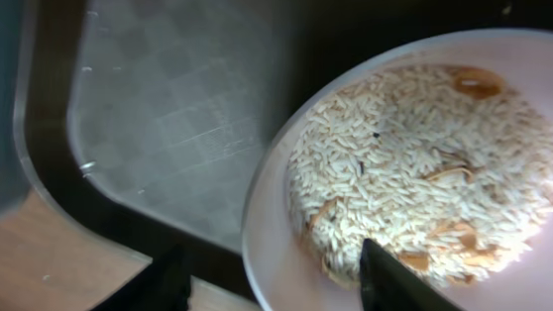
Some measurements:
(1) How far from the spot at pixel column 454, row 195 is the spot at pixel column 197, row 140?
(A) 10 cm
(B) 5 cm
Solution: A
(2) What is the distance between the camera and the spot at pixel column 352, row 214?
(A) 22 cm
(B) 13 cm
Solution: B
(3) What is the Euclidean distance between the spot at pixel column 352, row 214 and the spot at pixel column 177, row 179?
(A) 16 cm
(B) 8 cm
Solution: B
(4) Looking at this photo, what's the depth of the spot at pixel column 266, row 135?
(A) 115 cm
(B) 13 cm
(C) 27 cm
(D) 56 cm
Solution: B
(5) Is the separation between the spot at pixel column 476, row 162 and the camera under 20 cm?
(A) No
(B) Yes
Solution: B
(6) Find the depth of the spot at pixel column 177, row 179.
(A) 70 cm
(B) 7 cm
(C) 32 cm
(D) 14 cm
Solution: D
